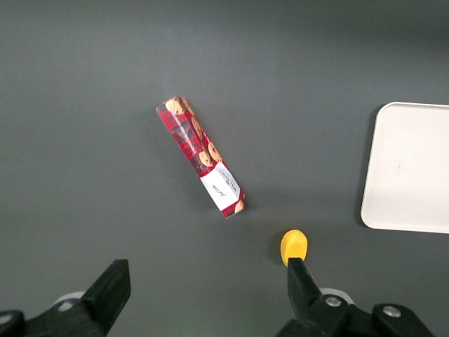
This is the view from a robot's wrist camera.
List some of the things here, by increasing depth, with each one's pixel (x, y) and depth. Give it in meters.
red plaid cookie box: [176, 113], 0.469 m
yellow plastic object: [294, 243], 0.557 m
white plastic tray: [407, 186], 0.571 m

